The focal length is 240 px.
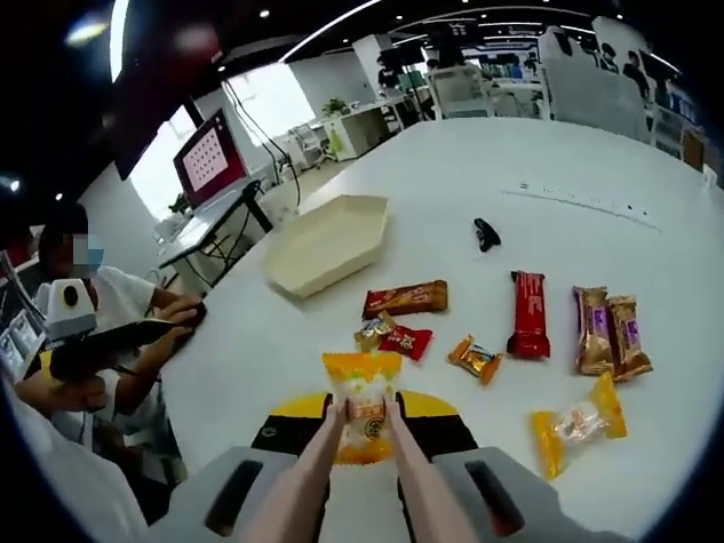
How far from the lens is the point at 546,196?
0.883ft

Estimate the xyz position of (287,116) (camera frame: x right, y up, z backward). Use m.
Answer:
(-1.533, 3.220, -4.067)

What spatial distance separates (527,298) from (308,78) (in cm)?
591.7

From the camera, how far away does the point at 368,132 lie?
140.28 inches

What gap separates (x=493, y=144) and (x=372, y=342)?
0.546 m

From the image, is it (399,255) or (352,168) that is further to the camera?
(352,168)

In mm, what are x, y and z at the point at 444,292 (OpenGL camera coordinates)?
(79, -20, -223)

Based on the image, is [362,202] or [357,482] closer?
[357,482]

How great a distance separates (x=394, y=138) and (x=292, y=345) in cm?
78.1

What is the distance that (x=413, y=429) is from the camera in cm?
7.1

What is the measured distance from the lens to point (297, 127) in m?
3.838

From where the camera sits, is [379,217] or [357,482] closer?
[357,482]

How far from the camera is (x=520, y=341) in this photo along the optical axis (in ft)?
0.501

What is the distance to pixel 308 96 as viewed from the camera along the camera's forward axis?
4.158 m

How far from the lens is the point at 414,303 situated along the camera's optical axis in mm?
220

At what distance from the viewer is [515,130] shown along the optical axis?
19.91 inches

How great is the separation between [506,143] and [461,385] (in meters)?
0.567
